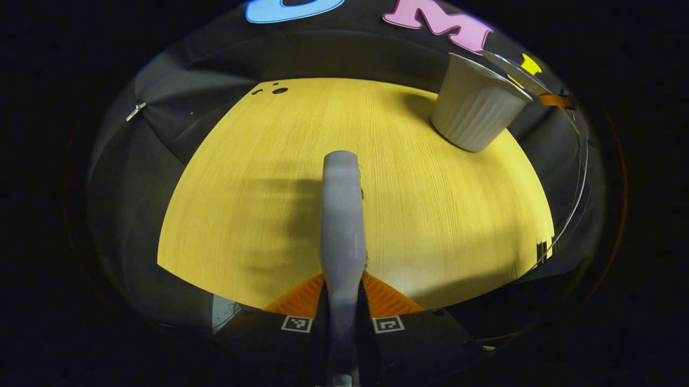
- Is the yellow wood-grain desktop at (x=258, y=177) nearer than 70 cm to the camera or not? Answer yes or no.
- yes
- Distance of the point at (x=224, y=135) from the lens? Tell me briefly.
- 34.8 cm from the camera.
- Please report the distance between the lens and the point at (x=337, y=135). Tell me briefly.
- About 34.0 cm from the camera.
- I'd like the distance from the camera to the point at (x=414, y=148). Tell me briefly.
- Roughly 33.2 cm.
- What's the depth of the small broom at (x=340, y=215) in this frame? Answer in a sentence.
- The depth is 13.2 cm.
- depth check: the point at (x=218, y=201) beyond the point at (x=294, y=277)? Answer yes or no.
- yes
- The garbage bin at (x=476, y=110) — depth? Tell me briefly.
- Maybe 23.1 cm.
- I need to know: is the point at (x=461, y=245) over 12 cm from the camera? Answer yes or no.
- yes
